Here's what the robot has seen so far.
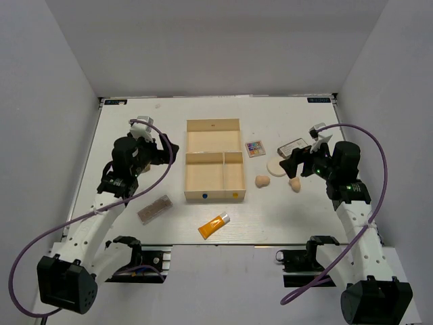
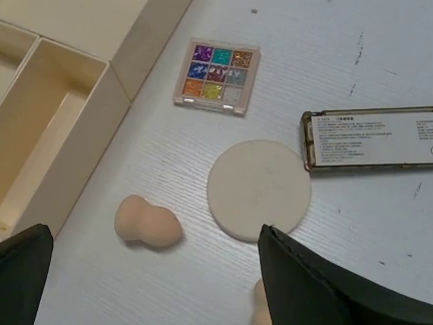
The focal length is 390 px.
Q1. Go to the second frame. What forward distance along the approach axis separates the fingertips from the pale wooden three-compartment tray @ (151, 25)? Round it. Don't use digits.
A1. twenty-six centimetres

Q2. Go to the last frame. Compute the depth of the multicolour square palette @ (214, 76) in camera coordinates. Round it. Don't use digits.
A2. thirty-eight centimetres

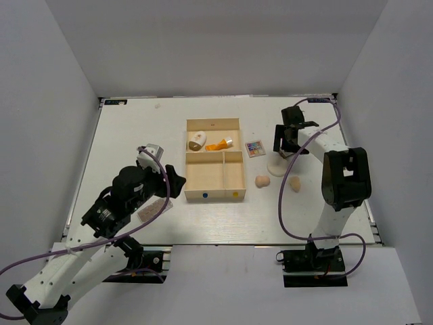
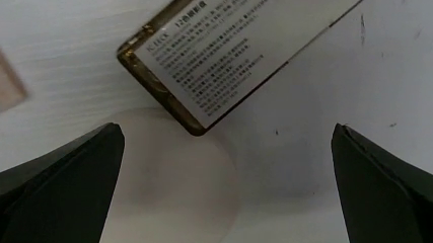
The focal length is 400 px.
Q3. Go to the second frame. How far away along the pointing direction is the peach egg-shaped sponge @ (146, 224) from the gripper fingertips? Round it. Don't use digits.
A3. ten centimetres

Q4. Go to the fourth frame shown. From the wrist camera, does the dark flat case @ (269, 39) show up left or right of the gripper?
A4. right

